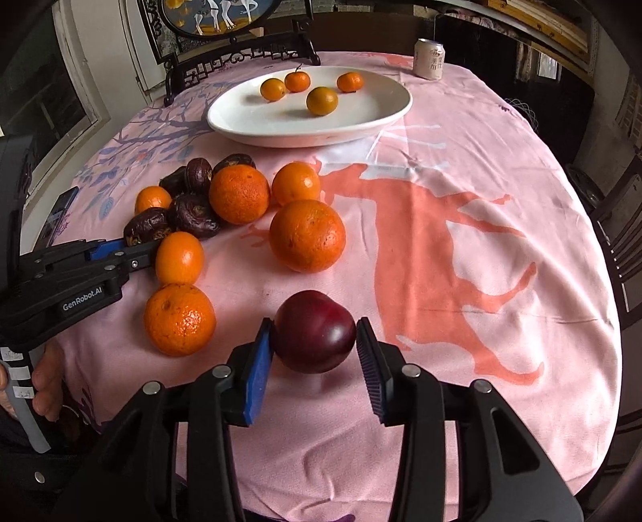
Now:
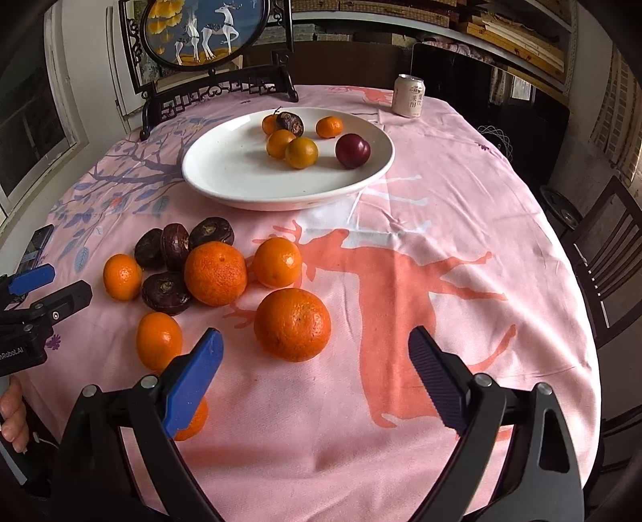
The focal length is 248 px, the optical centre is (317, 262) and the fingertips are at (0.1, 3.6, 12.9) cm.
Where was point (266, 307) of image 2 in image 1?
[281, 213]
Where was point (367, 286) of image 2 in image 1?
[384, 211]
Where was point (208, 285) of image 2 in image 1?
[233, 196]
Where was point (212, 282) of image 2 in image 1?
[237, 193]
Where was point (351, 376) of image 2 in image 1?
[366, 293]
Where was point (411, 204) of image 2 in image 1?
[428, 147]
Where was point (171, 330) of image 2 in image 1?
[193, 249]
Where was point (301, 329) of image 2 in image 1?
[314, 232]
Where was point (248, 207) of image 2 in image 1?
[270, 144]
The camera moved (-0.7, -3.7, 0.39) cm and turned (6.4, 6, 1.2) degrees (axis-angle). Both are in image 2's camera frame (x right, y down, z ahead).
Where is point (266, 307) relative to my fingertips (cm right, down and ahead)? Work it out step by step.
Match in image 1: (281, 213)
Lens distortion: small
Corrected for the turn = (281, 213) rotated by (-6.4, -6, -1.2) degrees = (254, 242)
Disparity in y = 242 - 307 = -65 px
Pixels from centre = 242 - 262 = -20 px
Depth = (focal length × move down - pixels from centre × move ahead) / disparity = (248 × (-3.7) - (-20) × 0.39) / (-65) = (-917.6 - (-7.8)) / (-65) = -909.8 / (-65) = 14.0 cm
Right of the camera = (x - centre x) × depth / focal length = (266 - 317) × 14.0 / 248 = -2.9 cm
Down from the camera = (y - centre y) × depth / focal length = (307 - 262) × 14.0 / 248 = 2.5 cm
Offset = (right, down, depth) - fingertips = (-2.9, 2.5, 14.0) - (0.1, 3.6, 12.9) = (-3.0, -1.1, 1.1) cm
If I closed now, would that point be between the fingertips? maybe
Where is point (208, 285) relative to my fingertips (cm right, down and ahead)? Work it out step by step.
Match in image 1: (233, 196)
Lens distortion: too large to triangulate
Estimated depth ≈ 14.8 cm
Right of the camera ≈ -7.0 cm
Down from the camera ≈ 1.5 cm
Offset = (right, down, depth) - fingertips = (-7.0, 1.5, 14.8) - (0.1, 3.6, 12.9) = (-7.1, -2.1, 1.9) cm
If I closed now, would that point be between the fingertips? no
